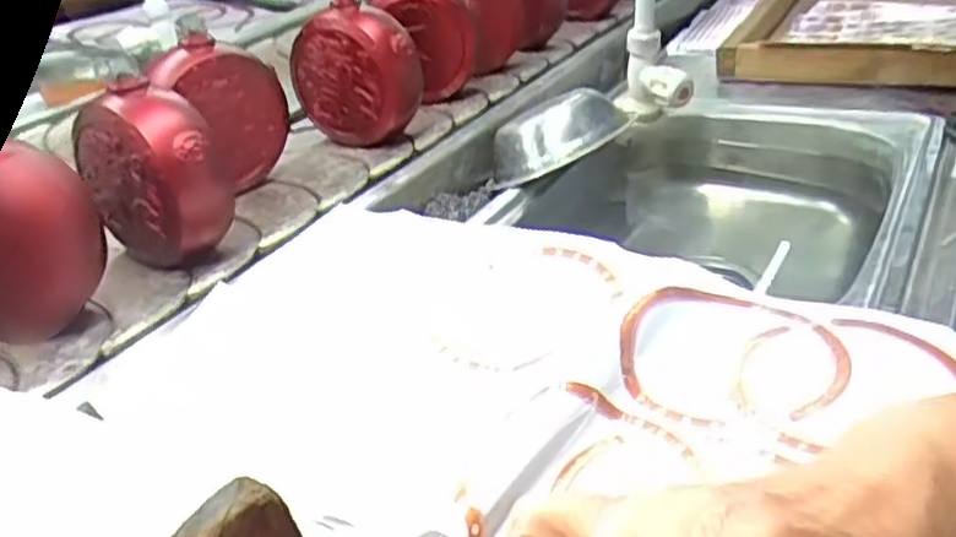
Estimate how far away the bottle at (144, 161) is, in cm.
67.0
